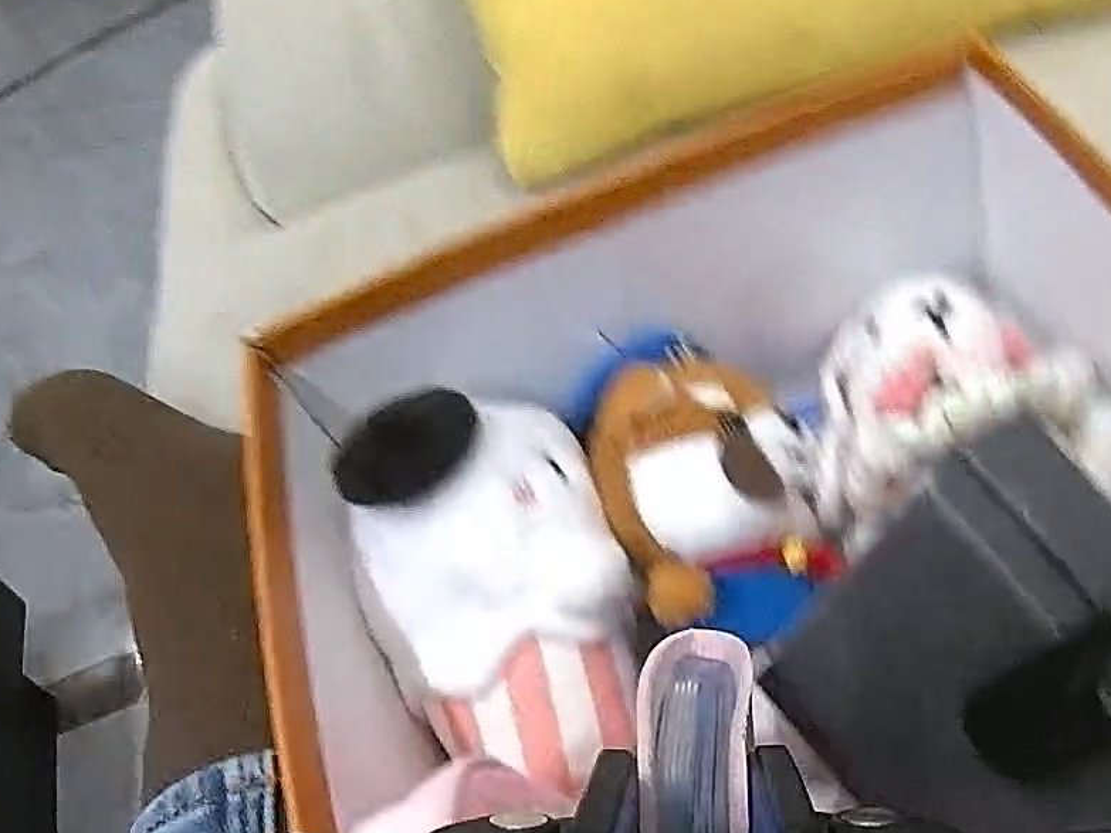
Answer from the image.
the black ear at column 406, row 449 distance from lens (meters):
0.236
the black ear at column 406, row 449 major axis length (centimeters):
3.6
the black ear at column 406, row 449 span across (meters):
0.023
